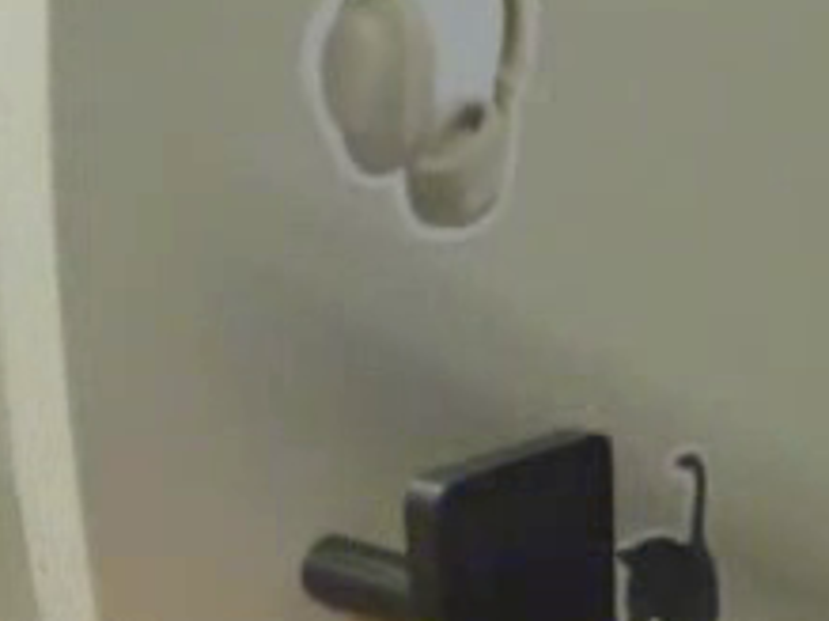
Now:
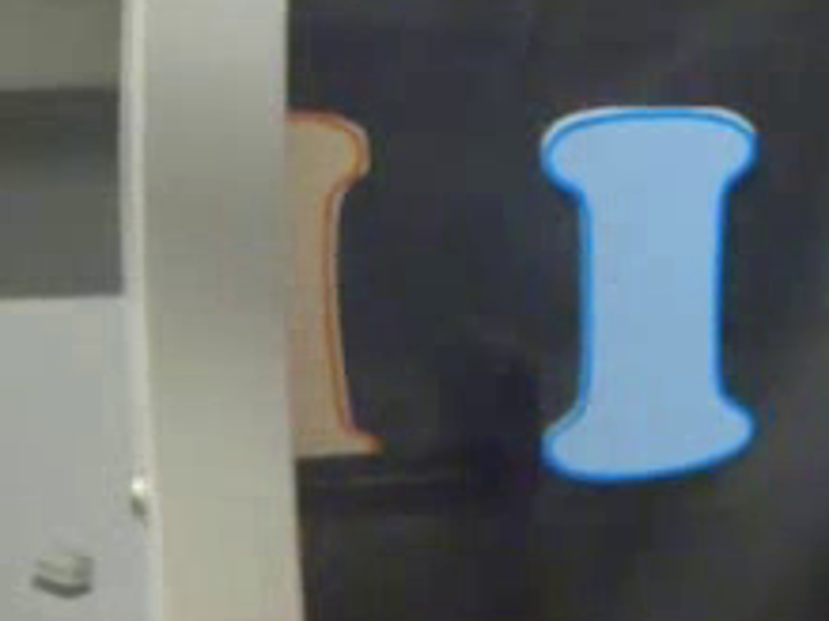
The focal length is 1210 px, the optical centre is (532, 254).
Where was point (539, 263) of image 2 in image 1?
out of view
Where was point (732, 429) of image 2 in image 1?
out of view
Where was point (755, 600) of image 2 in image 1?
out of view
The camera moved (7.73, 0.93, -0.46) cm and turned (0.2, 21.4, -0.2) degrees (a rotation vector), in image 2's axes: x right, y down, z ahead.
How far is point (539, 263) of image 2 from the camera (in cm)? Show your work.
Same point in image 1: out of view, so can't triangulate
Estimated depth: about 99.4 cm
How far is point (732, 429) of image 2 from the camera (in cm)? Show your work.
Same point in image 1: out of view, so can't triangulate
Estimated depth: about 104.1 cm
